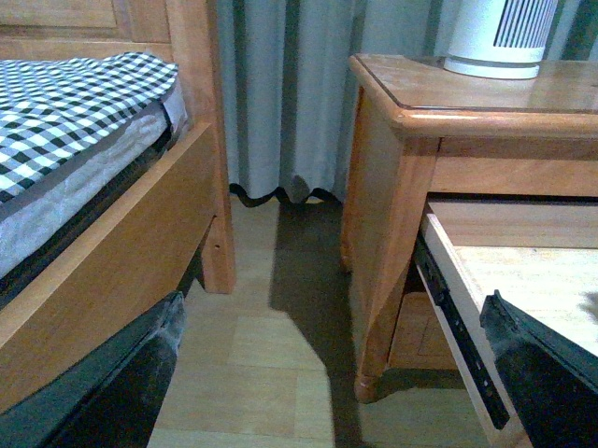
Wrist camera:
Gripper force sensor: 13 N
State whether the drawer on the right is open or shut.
The drawer is open.
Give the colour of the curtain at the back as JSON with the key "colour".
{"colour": "grey"}
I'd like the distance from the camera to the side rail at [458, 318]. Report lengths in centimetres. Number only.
32.5
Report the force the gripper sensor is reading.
The gripper force sensor reads 13 N.
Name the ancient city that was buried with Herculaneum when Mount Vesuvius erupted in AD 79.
The city was Pompeii.
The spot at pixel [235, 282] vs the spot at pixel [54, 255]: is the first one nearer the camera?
No.
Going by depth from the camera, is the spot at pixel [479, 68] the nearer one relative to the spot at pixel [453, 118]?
No.
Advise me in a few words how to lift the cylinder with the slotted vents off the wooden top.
Grip both sides, keep it upright
